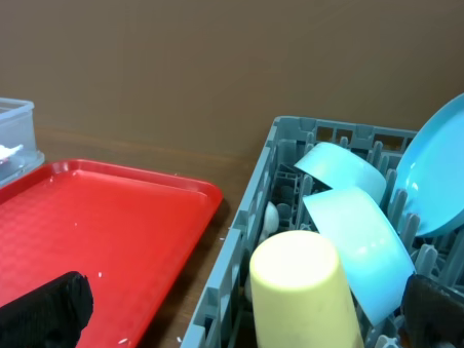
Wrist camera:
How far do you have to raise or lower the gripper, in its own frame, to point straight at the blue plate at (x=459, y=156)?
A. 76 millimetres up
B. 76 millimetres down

B.

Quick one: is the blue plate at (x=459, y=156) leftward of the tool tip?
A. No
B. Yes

A.

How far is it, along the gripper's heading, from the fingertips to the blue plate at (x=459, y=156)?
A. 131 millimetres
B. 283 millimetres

B.

